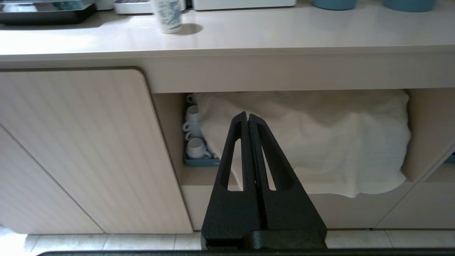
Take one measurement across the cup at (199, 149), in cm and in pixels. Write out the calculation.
Actual size ≈ 7.4 cm
Opposite edges: (199, 138), (199, 158)
Apparent size = 158 - 138 = 20 px
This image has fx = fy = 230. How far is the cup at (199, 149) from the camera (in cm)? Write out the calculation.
Distance = focal length * actual size / apparent size = 230 * 7.4 / 20 = 85.1 cm
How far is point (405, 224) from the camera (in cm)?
101.7
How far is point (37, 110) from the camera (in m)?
0.56
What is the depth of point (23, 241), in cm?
106.3
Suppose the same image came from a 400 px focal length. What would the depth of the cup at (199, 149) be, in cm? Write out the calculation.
Distance = focal length * actual size / apparent size = 400 * 7.4 / 20 = 148.0 cm
